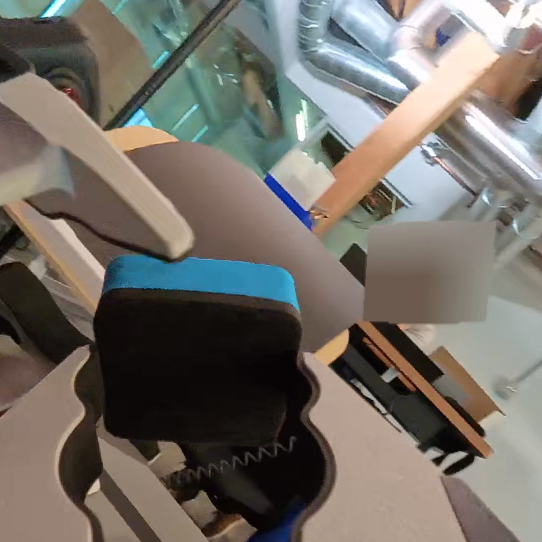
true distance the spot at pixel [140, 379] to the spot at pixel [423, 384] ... 1.7 m.
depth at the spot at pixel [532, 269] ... 4.7 m.
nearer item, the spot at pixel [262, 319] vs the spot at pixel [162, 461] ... The spot at pixel [262, 319].
